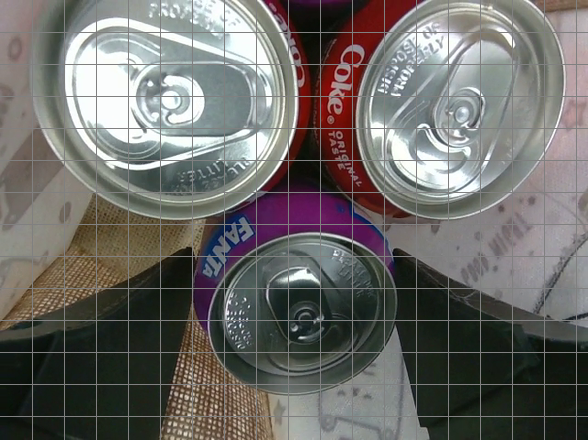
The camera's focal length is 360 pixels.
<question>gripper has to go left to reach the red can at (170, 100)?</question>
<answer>Yep</answer>
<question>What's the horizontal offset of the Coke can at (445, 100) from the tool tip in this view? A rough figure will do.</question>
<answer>4cm right</answer>
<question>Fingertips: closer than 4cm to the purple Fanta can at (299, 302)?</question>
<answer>Nope</answer>
